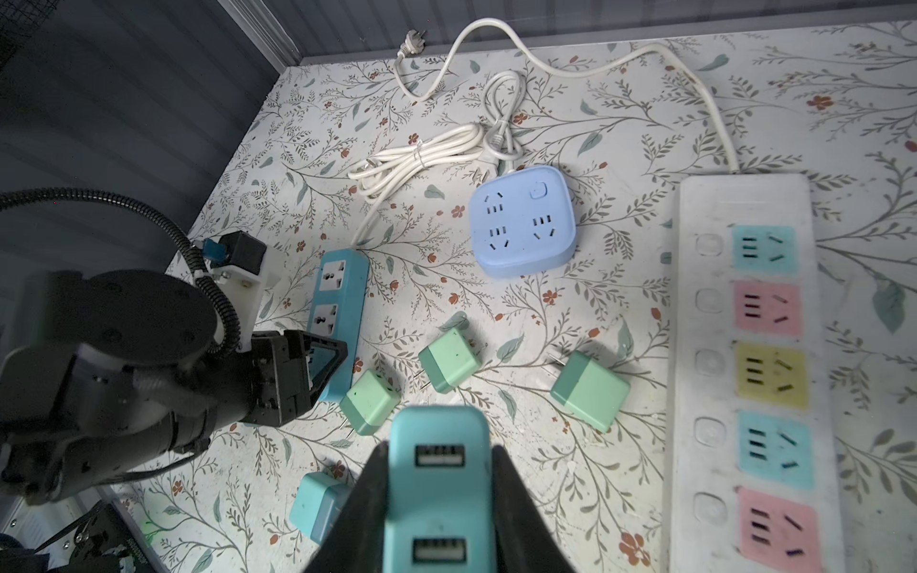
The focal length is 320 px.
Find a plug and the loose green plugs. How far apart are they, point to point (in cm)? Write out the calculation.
Plug: at (440, 476), depth ≈ 7.7 cm
Loose green plugs: at (449, 359), depth ≈ 29.3 cm
Offset across the image ≈ 2.6 cm
Depth offset = 29.3 − 7.7 = 21.6 cm
Total distance = √(offset across the image² + depth offset²) = √(2.6² + 21.6²) = 21.8 cm
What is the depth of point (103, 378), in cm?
14.3
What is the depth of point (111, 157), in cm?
50.8
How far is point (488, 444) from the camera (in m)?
0.080
